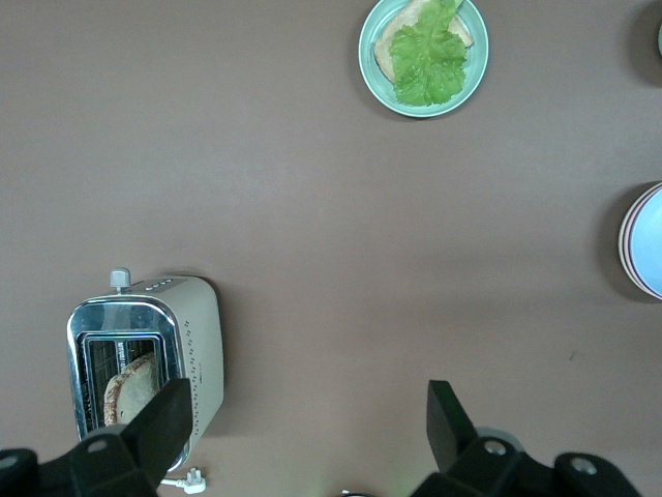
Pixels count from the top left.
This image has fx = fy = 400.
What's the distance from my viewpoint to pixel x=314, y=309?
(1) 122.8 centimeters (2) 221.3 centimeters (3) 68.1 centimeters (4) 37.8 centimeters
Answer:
3
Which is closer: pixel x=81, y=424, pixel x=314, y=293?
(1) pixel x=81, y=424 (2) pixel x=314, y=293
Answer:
1
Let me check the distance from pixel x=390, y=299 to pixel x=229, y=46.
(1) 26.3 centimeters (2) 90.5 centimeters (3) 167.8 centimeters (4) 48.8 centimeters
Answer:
4
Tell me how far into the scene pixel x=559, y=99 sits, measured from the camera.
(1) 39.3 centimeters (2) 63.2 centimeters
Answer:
2
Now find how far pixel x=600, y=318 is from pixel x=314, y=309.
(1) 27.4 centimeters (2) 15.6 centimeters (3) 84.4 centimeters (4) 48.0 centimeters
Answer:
4
